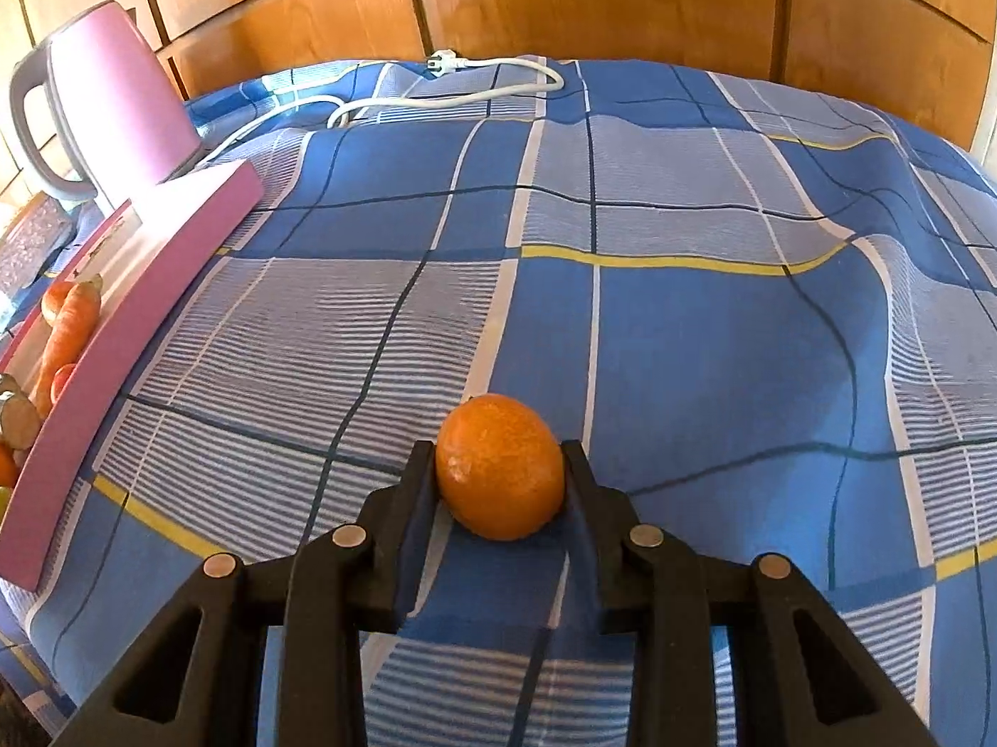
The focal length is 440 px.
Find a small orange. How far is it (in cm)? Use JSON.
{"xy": [499, 463], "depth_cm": 9.9}
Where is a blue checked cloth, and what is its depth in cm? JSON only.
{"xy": [791, 325], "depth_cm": 14.5}
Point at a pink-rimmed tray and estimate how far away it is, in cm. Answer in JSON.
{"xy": [127, 245], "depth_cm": 27.8}
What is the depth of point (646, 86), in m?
0.311
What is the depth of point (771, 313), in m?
0.152
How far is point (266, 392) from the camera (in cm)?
15.6
